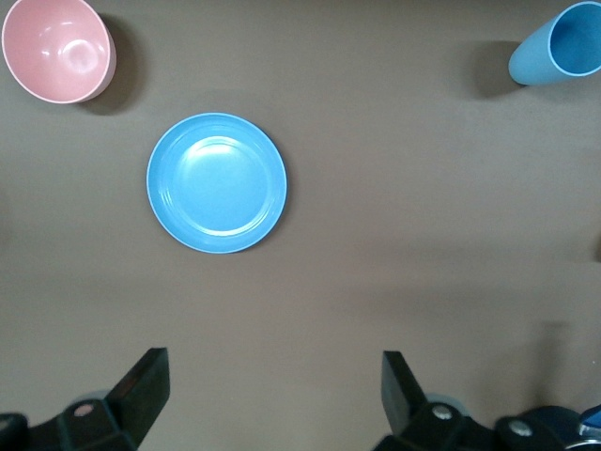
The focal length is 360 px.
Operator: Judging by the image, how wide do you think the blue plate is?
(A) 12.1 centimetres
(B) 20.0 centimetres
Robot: (B) 20.0 centimetres
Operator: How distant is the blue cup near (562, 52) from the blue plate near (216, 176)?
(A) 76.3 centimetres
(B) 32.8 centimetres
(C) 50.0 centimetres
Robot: (C) 50.0 centimetres
